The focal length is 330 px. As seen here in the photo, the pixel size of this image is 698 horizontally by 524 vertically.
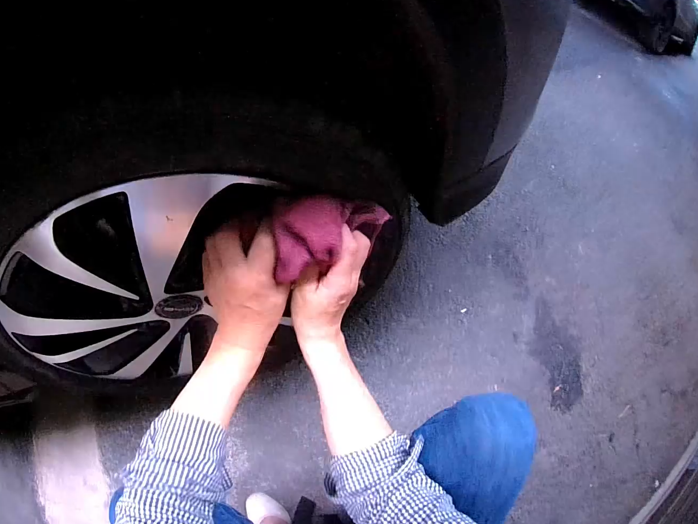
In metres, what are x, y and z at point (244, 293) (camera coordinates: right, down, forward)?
(-0.093, 0.029, 0.284)

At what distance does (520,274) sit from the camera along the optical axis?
77.0 cm

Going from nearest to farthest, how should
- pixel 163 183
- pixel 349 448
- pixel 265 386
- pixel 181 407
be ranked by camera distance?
pixel 163 183 < pixel 181 407 < pixel 349 448 < pixel 265 386

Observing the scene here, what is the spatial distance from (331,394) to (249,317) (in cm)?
12.2

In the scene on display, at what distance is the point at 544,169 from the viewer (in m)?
0.916

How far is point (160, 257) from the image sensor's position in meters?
0.289

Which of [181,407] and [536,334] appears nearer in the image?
[181,407]

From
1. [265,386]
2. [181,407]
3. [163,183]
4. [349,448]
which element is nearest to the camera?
[163,183]

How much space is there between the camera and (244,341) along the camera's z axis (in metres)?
0.300

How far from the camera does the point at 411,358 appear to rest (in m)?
0.700

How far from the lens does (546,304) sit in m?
0.723

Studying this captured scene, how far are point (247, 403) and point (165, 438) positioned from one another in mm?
457

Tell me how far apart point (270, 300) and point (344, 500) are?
22.8 centimetres

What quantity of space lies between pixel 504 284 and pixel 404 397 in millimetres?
366

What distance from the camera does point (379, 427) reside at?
0.321 meters

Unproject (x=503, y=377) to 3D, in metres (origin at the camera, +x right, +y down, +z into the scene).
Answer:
(0.364, 0.259, 0.666)

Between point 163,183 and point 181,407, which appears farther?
point 181,407

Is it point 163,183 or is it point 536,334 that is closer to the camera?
point 163,183

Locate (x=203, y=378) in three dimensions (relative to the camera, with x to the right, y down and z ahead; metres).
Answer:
(-0.140, 0.118, 0.292)

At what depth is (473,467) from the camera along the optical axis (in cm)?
26.3

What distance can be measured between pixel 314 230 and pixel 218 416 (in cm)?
19.9

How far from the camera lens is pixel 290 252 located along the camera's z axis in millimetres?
281

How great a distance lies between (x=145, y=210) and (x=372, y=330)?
58.8cm
